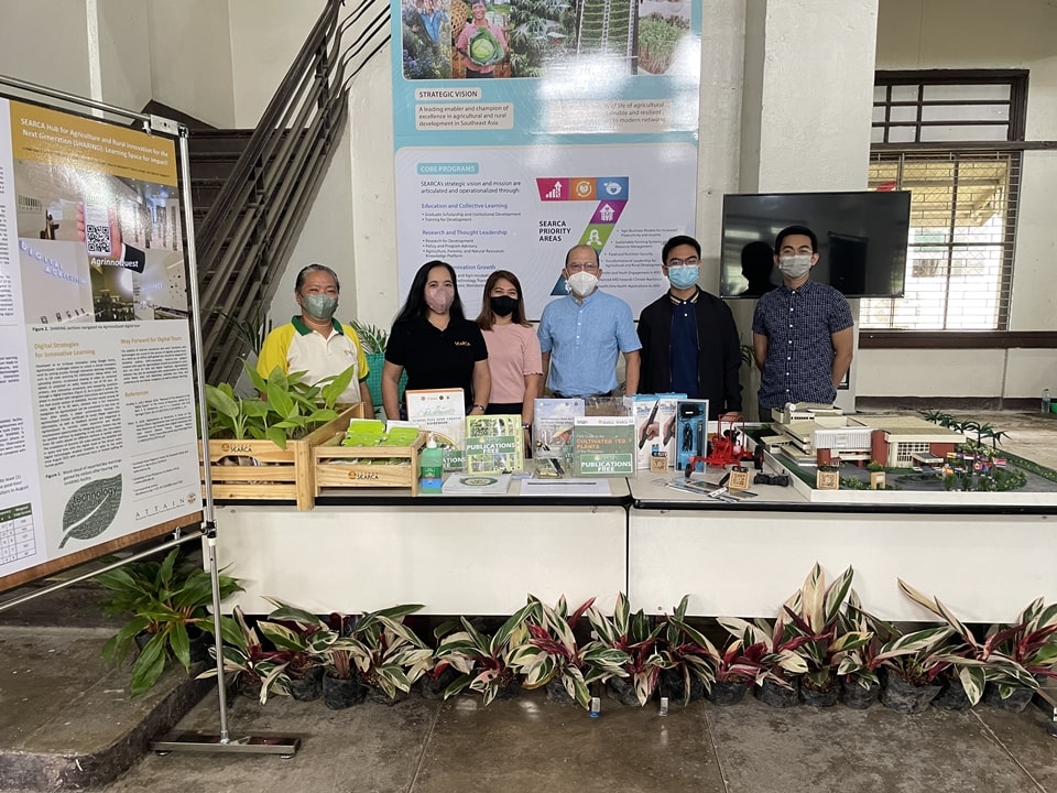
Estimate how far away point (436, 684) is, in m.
2.27
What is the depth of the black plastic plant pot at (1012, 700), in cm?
218.0
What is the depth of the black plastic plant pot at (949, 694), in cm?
218.8
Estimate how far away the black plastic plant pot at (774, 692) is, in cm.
221.1
